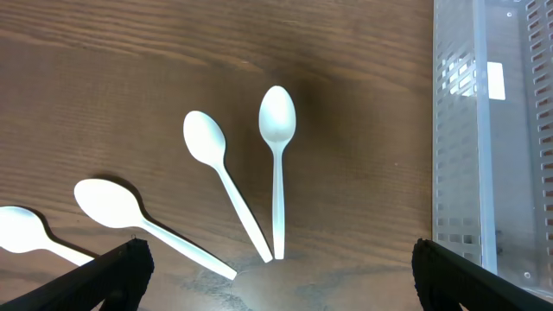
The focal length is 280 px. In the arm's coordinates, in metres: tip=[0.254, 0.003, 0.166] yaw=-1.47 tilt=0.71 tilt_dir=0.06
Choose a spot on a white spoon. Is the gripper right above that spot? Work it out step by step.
White spoon: pixel (277, 112)
Going straight down, the gripper lands at: (270, 237)
Offset right in the picture ≈ 0.006 m
Offset up in the picture ≈ 0.122 m
Picture right, in the arm's axes = (cos(yaw), sin(yaw)) = (cos(-1.47), sin(-1.47)) = (0.101, -0.995)
Picture up, in the arm's axes = (-sin(yaw), cos(yaw)) = (0.995, 0.101)
Move = offset right * picture right + offset up * picture up = 0.006 * (0.101, -0.995) + 0.122 * (0.995, 0.101) = (0.122, 0.006) m
Target = tip + move = (0.254, 0.003) + (0.122, 0.006) = (0.376, 0.009) m
Distance to move = sqrt(0.122^2 + 0.006^2) = 0.122 m
Lined up (within 0.02 m)? 0.122 >= 0.02, so no
